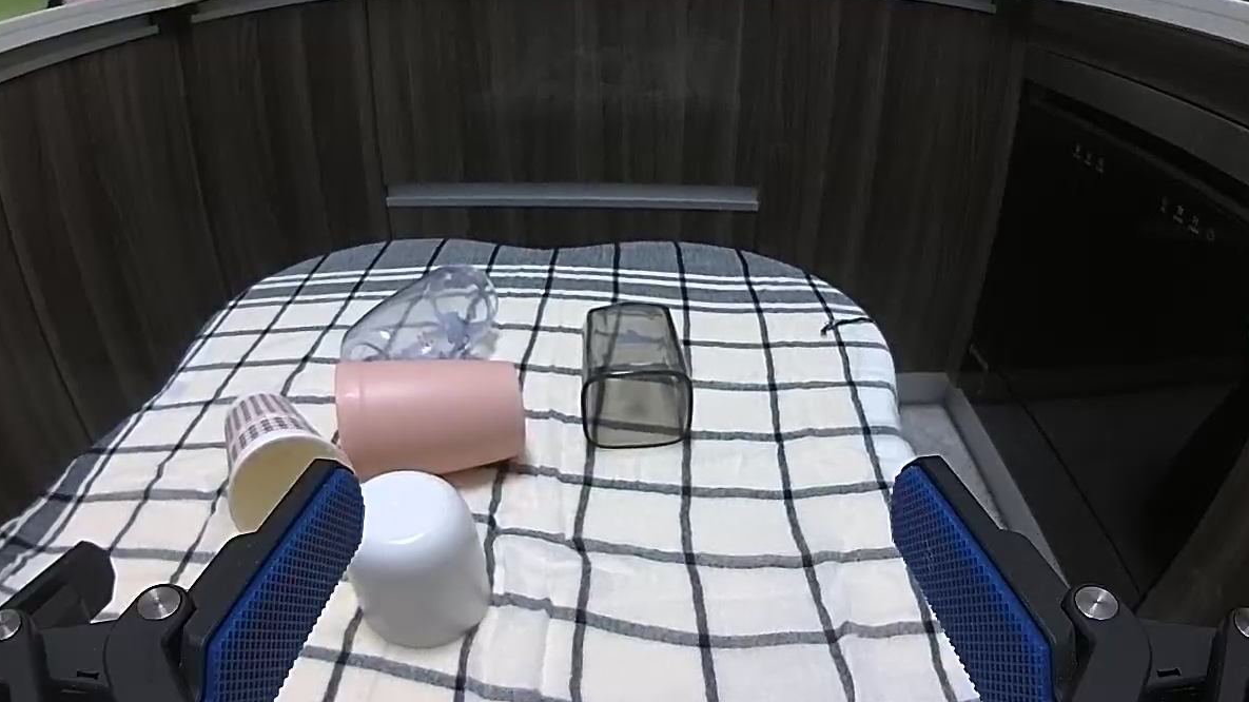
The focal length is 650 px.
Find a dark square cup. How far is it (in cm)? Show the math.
Pixel: (632, 376)
Endpoints: (583, 375), (688, 375)
Apparent size = 688 - 583 = 105 px
True size: about 6.1 cm
Depth = focal length * true size / apparent size = 650 * 6.1 / 105 = 37.8 cm
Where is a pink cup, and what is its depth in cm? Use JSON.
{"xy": [429, 415], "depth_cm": 33.7}
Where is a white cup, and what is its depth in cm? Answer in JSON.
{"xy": [420, 557], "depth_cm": 24.0}
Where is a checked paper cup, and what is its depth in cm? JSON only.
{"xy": [269, 456], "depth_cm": 28.0}
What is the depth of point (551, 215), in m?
0.986
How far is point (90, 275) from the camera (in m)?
0.710
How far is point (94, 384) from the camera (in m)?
0.714
